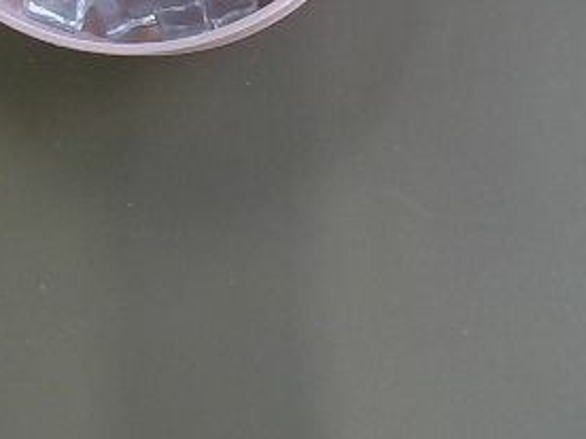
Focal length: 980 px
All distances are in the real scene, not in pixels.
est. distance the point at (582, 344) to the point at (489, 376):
1.6 in.
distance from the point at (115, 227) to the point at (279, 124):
3.4 in.
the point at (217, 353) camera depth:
17.0 in.
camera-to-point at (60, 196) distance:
17.5 in.
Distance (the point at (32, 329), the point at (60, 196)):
2.4 in.
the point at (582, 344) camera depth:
16.2 in.
